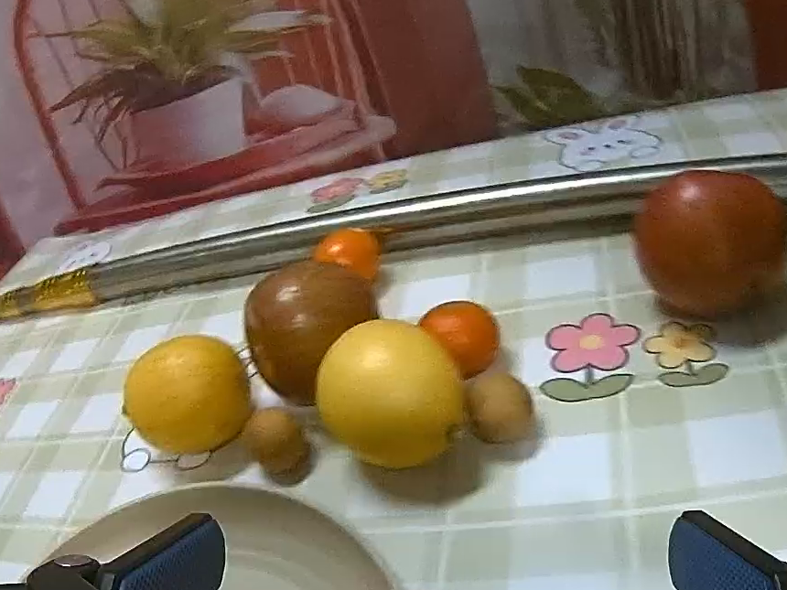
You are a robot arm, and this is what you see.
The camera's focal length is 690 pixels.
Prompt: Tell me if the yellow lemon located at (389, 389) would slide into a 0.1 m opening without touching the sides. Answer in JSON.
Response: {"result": true}

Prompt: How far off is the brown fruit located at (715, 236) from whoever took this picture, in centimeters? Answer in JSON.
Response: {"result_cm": 26.1}

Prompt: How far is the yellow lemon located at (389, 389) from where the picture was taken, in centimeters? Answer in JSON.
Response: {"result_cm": 25.0}

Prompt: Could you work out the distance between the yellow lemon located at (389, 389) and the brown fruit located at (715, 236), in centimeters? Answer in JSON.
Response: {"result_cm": 14.3}

